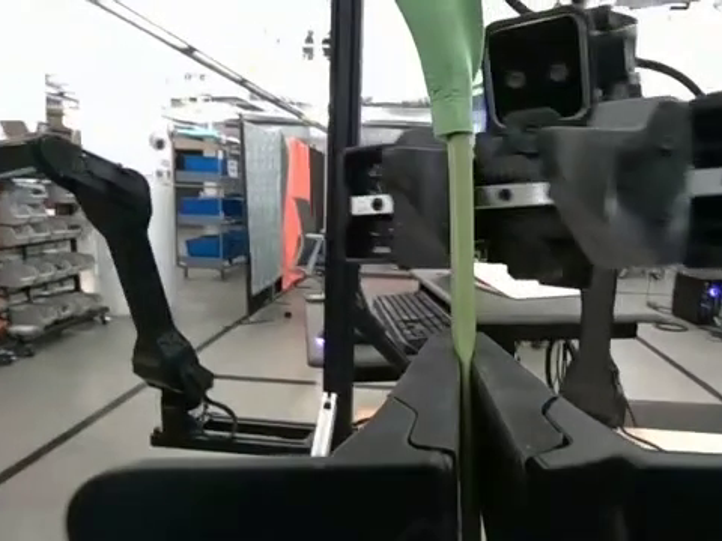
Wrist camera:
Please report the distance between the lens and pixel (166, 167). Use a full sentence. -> The camera is separated from pixel (166, 167) by 4.369 metres.
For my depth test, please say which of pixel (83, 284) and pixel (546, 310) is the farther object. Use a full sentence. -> Between pixel (83, 284) and pixel (546, 310), the more distant from the lens is pixel (83, 284).
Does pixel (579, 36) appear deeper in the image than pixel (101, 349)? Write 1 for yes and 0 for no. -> 0
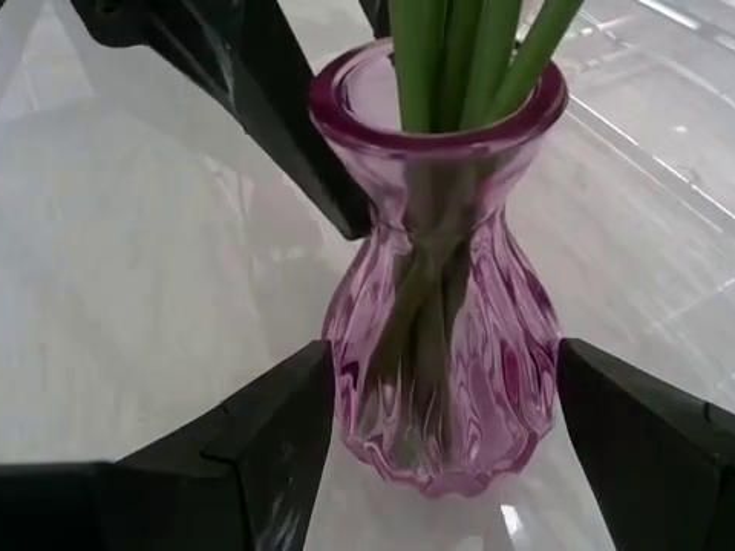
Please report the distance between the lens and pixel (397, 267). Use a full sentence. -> The camera is separated from pixel (397, 267) by 0.100 metres.
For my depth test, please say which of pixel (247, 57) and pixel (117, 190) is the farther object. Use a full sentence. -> Between pixel (247, 57) and pixel (117, 190), the more distant from the lens is pixel (117, 190).
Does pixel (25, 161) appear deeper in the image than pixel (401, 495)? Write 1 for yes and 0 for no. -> 1
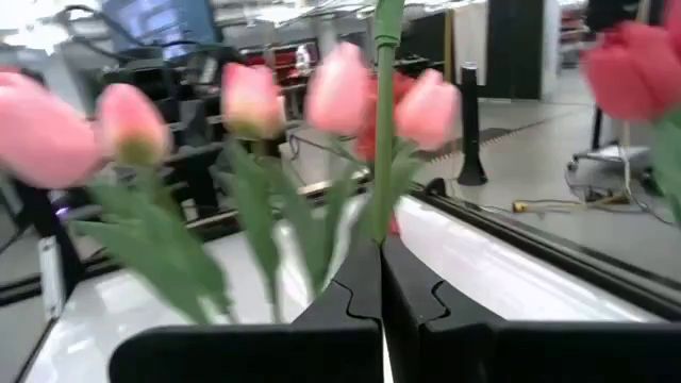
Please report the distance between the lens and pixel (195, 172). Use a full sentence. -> The camera is separated from pixel (195, 172) by 1.041 metres.
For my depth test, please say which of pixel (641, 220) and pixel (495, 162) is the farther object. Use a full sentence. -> Between pixel (641, 220) and pixel (495, 162), the more distant from the lens is pixel (495, 162).
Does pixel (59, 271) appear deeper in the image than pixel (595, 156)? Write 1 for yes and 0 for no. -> 0
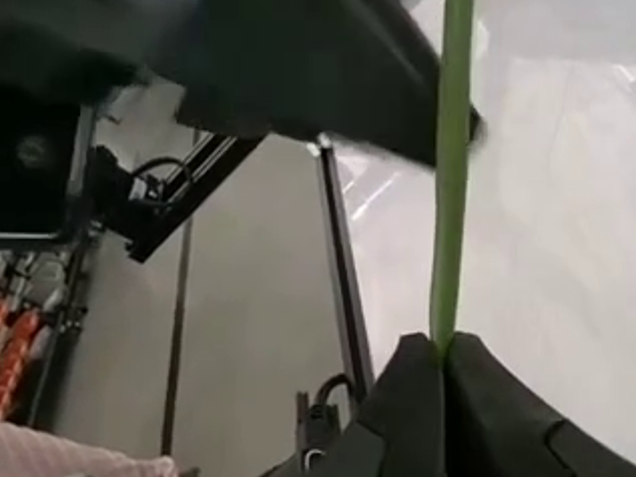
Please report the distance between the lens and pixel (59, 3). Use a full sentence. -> The camera is separated from pixel (59, 3) by 0.103 metres.
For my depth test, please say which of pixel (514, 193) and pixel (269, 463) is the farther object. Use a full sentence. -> Between pixel (514, 193) and pixel (269, 463), the more distant from the lens is pixel (269, 463).
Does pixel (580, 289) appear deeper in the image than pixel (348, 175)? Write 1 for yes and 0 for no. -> 0
